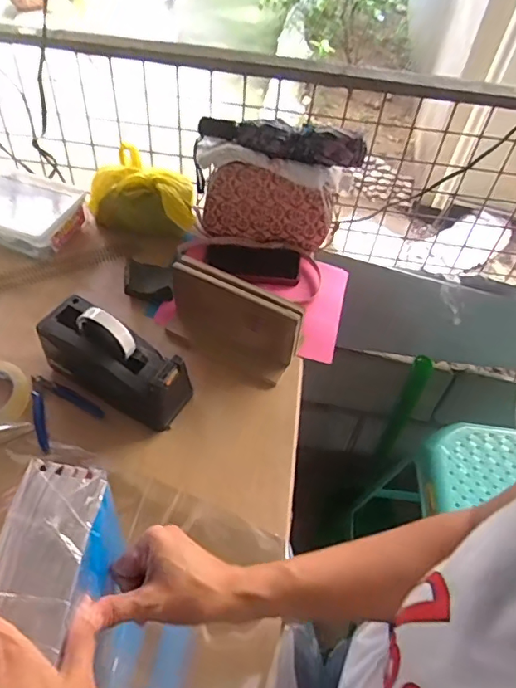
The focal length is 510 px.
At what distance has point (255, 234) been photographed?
0.945m

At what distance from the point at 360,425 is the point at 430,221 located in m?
0.674

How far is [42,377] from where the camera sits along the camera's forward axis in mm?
730

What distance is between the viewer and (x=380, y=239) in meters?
1.074

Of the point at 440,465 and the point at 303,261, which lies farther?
the point at 440,465

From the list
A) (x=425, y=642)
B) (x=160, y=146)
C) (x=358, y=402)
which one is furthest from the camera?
(x=358, y=402)

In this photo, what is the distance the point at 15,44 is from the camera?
0.868 m

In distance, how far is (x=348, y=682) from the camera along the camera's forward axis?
1.542ft

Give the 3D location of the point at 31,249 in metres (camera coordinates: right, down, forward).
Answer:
(-0.401, -0.168, 0.883)

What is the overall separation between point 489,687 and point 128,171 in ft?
2.954

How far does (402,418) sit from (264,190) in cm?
89.3

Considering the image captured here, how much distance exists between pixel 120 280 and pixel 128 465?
335 mm

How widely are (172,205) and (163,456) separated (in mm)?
459

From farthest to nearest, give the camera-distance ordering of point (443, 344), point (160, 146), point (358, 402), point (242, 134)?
point (358, 402), point (443, 344), point (160, 146), point (242, 134)

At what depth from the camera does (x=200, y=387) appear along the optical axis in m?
0.732

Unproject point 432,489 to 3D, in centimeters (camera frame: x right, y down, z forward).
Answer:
(33.3, 27.6, 101.2)

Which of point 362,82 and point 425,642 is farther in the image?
point 362,82

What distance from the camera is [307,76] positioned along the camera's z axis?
815 mm

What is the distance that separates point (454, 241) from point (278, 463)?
0.649 metres

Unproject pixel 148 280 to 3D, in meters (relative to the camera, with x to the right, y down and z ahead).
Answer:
(-0.183, -0.106, 0.848)

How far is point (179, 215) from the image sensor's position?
2.974 ft

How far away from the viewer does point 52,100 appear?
0.909 meters

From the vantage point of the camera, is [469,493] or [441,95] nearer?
[441,95]
